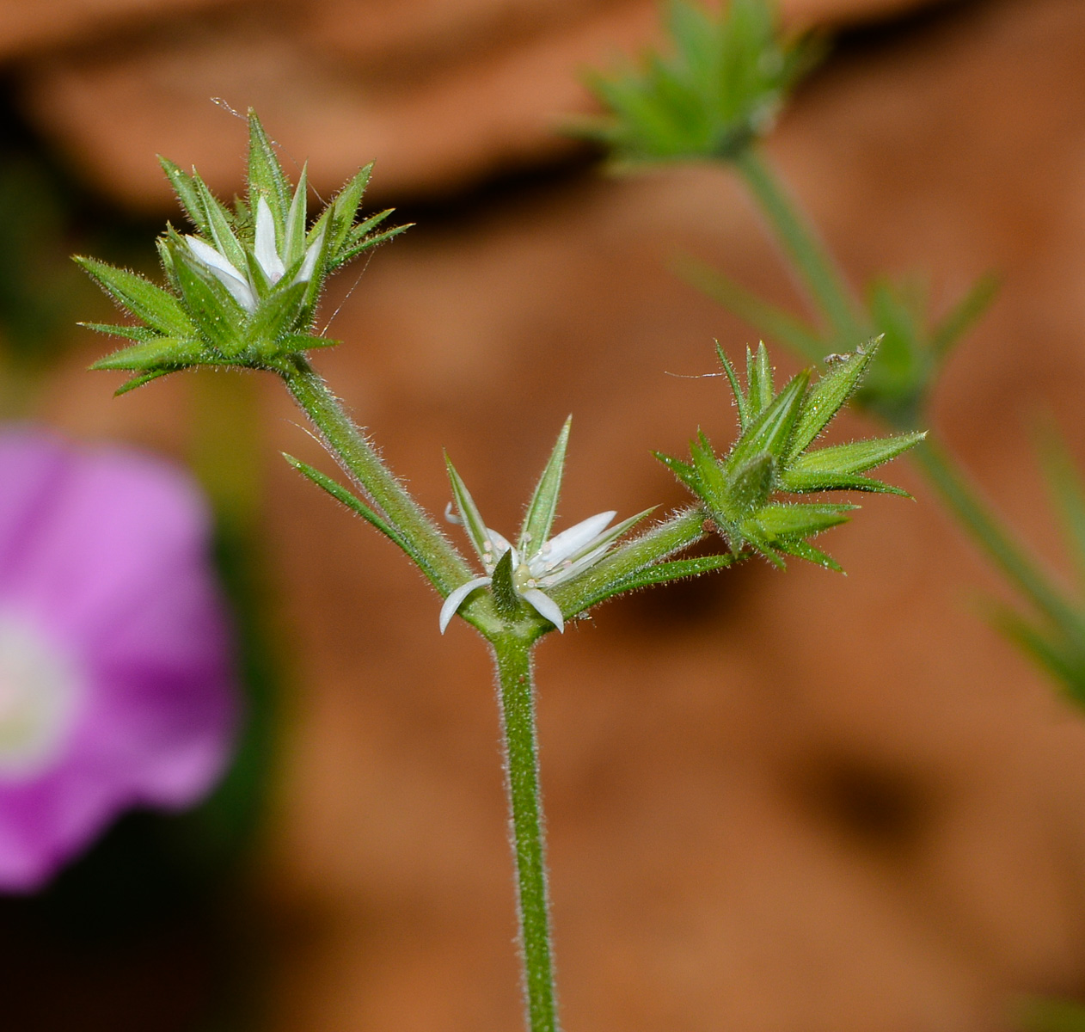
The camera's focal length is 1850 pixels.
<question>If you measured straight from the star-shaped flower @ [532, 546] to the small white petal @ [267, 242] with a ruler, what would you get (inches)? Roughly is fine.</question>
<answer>I get 1 inch.</answer>
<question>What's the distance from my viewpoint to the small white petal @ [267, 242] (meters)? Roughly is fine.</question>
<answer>That's 0.10 meters.</answer>
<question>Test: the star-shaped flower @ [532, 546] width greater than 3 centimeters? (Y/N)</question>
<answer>N.</answer>
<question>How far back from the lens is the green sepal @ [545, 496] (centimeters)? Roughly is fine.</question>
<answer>Maybe 10 centimeters.</answer>
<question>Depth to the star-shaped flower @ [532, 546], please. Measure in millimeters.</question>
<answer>I'd estimate 103 millimeters.</answer>
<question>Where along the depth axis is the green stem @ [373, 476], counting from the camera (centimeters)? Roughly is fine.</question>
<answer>Its depth is about 10 centimeters.</answer>
